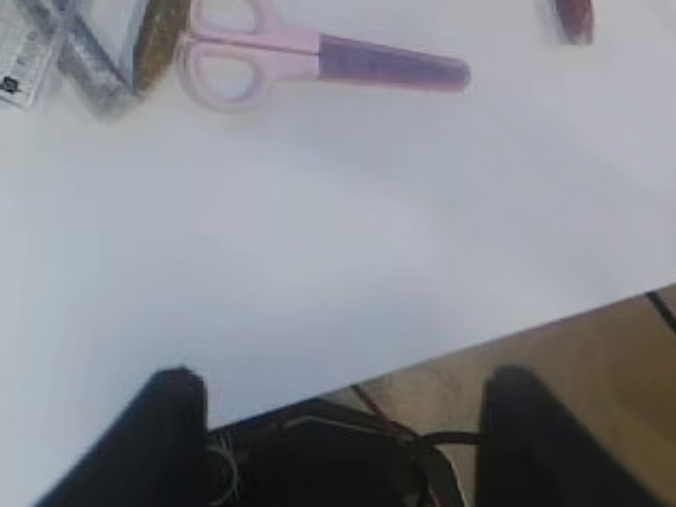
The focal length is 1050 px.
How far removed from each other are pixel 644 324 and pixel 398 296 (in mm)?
995

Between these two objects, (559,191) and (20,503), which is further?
(559,191)

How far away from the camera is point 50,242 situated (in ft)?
1.179

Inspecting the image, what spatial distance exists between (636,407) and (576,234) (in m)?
0.931

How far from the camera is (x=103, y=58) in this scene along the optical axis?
1.205ft

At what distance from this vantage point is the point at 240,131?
0.392 m

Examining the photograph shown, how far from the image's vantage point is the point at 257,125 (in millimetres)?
395

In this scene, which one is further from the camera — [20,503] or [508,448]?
[20,503]

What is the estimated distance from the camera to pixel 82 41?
36.4cm

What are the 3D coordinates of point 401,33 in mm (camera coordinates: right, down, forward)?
(26, -90, 424)

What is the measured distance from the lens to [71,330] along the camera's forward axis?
1.179 ft

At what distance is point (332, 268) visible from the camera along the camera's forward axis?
40.1cm

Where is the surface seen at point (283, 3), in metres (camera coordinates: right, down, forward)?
(-0.021, -0.098, 0.405)

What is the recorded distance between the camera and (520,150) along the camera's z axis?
1.449 feet

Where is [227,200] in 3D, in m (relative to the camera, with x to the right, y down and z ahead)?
(-0.041, -0.020, 0.387)

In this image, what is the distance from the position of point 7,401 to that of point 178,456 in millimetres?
268

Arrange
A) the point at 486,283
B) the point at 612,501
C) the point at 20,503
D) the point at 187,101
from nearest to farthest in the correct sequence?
the point at 612,501 < the point at 20,503 < the point at 187,101 < the point at 486,283

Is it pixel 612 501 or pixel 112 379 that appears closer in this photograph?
pixel 612 501

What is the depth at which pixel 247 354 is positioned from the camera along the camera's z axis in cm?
38.3

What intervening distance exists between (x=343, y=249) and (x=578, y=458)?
0.307m

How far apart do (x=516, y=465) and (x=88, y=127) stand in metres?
0.294

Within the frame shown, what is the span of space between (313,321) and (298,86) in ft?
0.297

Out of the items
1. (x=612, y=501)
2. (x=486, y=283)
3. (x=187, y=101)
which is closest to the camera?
(x=612, y=501)
